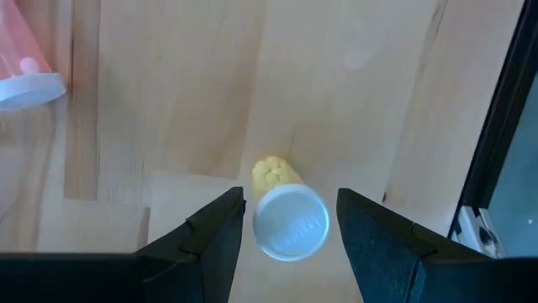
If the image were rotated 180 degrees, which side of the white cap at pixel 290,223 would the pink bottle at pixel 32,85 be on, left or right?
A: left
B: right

B

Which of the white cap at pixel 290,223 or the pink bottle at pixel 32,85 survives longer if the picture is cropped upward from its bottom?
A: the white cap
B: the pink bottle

B

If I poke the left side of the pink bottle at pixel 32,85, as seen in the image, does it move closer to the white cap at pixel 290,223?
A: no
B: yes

B

